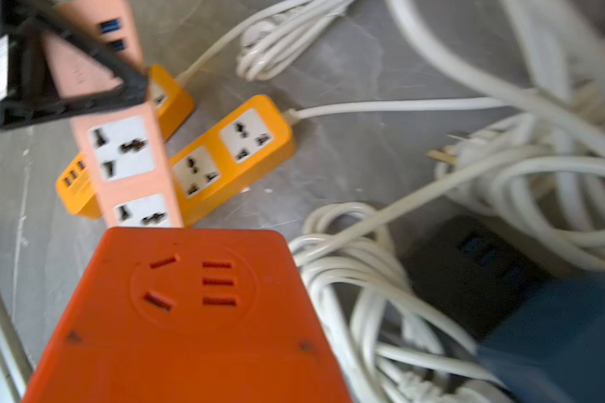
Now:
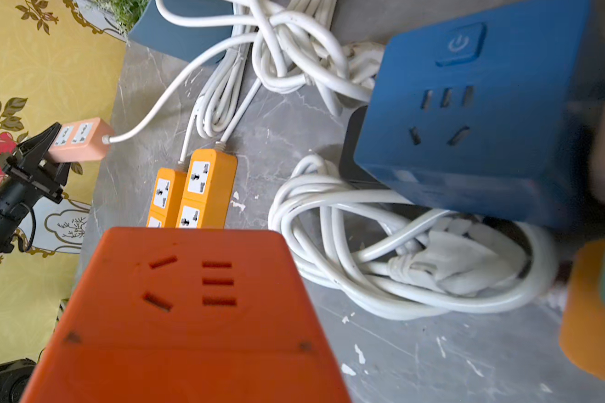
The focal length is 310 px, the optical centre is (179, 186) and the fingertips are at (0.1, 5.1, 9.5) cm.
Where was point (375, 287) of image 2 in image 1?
[378, 385]
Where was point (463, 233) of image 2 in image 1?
out of view
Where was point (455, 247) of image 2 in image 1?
out of view
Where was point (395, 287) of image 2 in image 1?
[395, 394]
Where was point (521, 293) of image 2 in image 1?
out of view
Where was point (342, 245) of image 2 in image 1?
[374, 338]
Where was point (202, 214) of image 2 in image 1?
[223, 182]
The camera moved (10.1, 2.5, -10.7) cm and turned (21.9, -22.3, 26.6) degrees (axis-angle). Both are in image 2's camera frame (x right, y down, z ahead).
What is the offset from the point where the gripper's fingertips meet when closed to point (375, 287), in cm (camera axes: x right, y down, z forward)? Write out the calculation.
Same point in image 1: (378, 385)
Lens distortion: small
Corrected for the turn = (378, 385) rotated by (-21.9, 22.3, -26.6) degrees = (1102, 552)
Disparity in x = 1102 − 375 = 727 px
Pixels from centre = 1102 − 179 = 923 px
Depth = (focal length × move right − pixels from centre × move ahead) ÷ disparity = (310 × 10.1 − 923 × (-10.7)) ÷ 727 = (3131 − (-9876.1)) ÷ 727 = 13007.1 ÷ 727 = 17.9 cm
Right of the camera ≈ 11.3 cm
Down from the camera ≈ 5.5 cm
From the fingertips = (right, down, depth) − fingertips = (11.3, 5.5, 17.9) − (0.1, 5.1, 9.5) = (11.2, 0.4, 8.4) cm
If I closed now, would that point be between the fingertips? no
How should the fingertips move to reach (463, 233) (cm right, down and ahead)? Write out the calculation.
Same point in image 1: out of view, so can't triangulate
Depth by eye ≈ 15.3 cm
Right of the camera = (x − centre x) × depth ÷ focal length = (463 − 179) × 15.3 ÷ 310 = 14.0 cm
Down from the camera = (y − centre y) × depth ÷ focal length = (233 − 186) × 15.3 ÷ 310 = 2.3 cm
From the fingertips = (right, down, depth) − fingertips = (14.0, 2.3, 15.3) − (0.1, 5.1, 9.5) = (13.9, -2.8, 5.8) cm
If I closed now, would that point be between the fingertips? no
